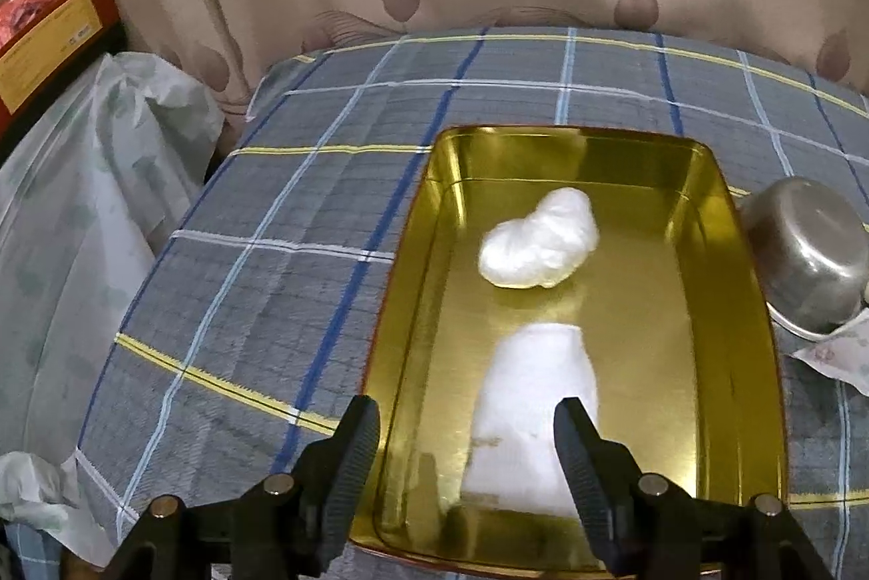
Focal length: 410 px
1. What's the spatial distance between the upturned steel bowl @ (x=806, y=255) and the folded white cloth @ (x=533, y=415)? Round it.
19 cm
2. Measure the width of the bunched white cloth @ (x=539, y=248) from the image. Round it.
4 cm
3. Determine whether the bunched white cloth @ (x=539, y=248) or the grey plaid bedcover @ (x=260, y=315) is closer to the camera.
The bunched white cloth
4. What is the depth value of the folded white cloth @ (x=533, y=415)? Round it.
16 cm
5. Say the depth of the upturned steel bowl @ (x=806, y=255). Round it.
18 cm
